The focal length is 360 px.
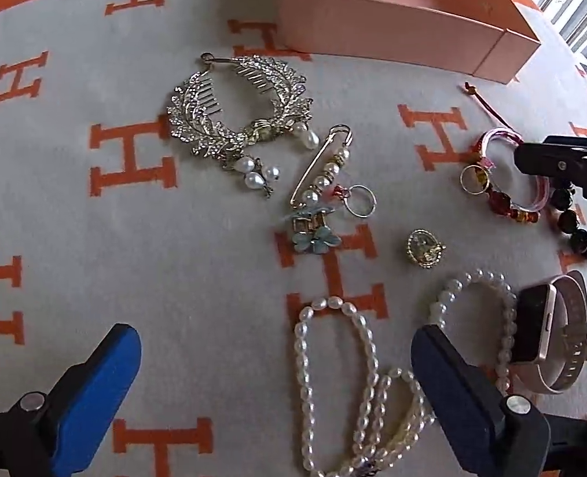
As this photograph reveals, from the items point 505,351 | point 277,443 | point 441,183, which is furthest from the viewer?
point 441,183

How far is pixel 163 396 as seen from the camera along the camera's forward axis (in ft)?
0.435

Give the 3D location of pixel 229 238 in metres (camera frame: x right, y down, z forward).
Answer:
(-0.028, 0.000, 0.156)

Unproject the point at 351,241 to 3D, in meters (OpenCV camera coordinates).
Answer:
(0.027, 0.001, 0.163)

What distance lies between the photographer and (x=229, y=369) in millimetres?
140

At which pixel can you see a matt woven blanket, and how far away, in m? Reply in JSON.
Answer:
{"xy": [42, 209], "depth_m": 0.147}

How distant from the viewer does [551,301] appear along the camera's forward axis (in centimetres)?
14.3

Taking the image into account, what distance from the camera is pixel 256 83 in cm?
17.6

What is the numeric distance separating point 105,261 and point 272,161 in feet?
0.304

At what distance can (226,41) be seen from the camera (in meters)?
0.191

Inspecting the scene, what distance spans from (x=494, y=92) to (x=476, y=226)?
0.114 metres

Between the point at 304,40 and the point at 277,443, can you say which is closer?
the point at 277,443

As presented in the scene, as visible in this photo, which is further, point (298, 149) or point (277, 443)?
point (298, 149)

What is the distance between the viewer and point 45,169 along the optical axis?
153 millimetres

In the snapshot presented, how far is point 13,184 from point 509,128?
302 mm

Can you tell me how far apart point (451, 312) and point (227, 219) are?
11.6 cm

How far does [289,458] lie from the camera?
0.131 m

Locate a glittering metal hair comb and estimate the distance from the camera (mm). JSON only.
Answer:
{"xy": [239, 110], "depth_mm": 176}

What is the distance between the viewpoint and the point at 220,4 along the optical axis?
0.203 meters
